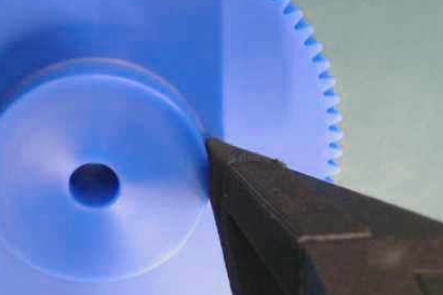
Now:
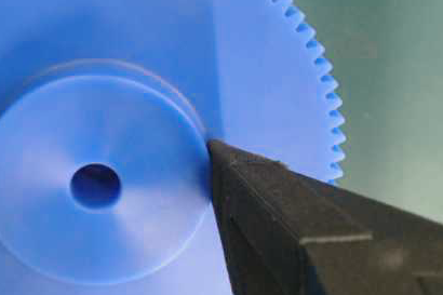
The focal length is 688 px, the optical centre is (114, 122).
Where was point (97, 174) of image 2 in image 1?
moved
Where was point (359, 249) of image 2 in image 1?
on the gripper
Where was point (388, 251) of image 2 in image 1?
on the gripper
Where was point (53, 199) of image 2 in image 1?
moved
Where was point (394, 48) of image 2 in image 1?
out of view
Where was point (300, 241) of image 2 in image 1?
on the gripper
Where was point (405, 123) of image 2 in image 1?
out of view
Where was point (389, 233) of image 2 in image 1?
on the gripper
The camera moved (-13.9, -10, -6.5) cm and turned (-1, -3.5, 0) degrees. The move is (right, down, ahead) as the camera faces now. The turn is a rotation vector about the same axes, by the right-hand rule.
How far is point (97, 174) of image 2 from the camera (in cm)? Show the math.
Match in image 1: it moved, so can't triangulate
Depth by eye ≈ 17.1 cm
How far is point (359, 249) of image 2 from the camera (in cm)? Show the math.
Match in image 1: it moves with the camera, so can't triangulate
Depth by eye ≈ 9.3 cm
